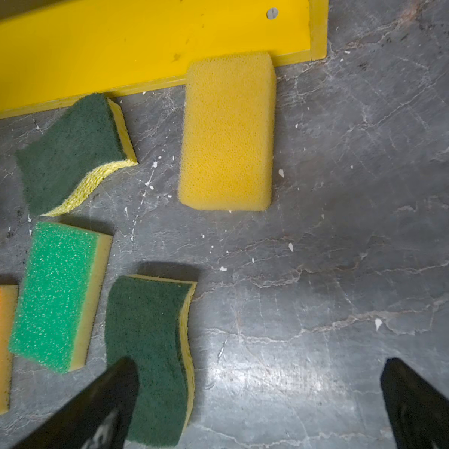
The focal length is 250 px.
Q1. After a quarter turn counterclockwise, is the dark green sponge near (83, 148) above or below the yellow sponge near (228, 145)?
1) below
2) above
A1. 1

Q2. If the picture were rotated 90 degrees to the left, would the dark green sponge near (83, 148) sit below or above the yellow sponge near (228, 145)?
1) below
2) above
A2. 1

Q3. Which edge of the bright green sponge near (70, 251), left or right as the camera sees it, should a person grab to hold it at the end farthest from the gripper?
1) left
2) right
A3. 1

